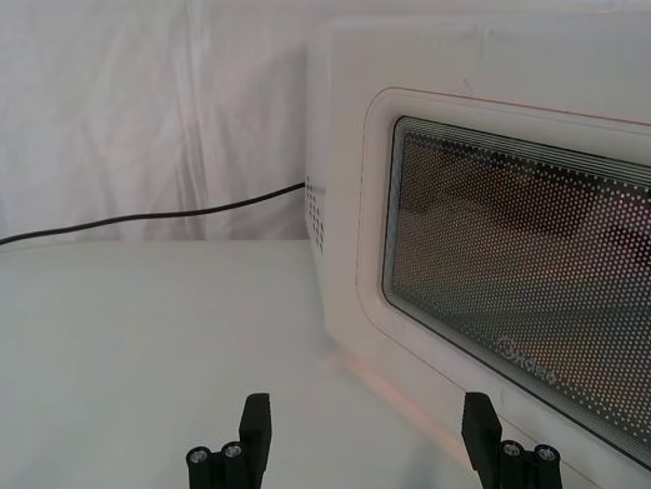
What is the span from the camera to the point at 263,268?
22.42 inches

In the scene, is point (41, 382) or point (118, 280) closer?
point (41, 382)

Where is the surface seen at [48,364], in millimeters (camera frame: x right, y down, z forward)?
(-223, 96, 403)

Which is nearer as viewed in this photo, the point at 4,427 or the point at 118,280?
the point at 4,427

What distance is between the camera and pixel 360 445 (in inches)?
12.68

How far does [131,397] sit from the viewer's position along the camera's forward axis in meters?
0.367

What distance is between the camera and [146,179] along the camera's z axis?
2.179 ft

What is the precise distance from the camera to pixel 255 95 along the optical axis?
0.638 metres

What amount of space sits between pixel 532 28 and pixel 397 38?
0.288ft

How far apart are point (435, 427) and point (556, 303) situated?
0.476ft

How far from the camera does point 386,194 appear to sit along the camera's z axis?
1.055ft

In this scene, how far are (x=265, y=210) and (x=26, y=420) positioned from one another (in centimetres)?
40.5

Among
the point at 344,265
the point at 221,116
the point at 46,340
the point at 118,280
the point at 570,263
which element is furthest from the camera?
the point at 221,116

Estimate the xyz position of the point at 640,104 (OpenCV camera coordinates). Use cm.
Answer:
(11.8, -5.2, 18.0)

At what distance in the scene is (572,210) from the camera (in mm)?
216

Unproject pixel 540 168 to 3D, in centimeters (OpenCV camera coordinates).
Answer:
(9.9, -3.5, 22.4)

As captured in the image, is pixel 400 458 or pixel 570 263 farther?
pixel 400 458

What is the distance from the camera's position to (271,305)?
1.604 ft

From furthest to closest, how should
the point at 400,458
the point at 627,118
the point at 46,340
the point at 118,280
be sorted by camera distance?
the point at 118,280
the point at 46,340
the point at 400,458
the point at 627,118

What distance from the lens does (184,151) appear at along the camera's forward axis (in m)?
0.656

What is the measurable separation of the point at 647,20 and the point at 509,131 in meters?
0.070

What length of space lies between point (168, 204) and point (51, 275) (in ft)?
0.587

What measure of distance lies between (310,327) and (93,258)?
11.97 inches
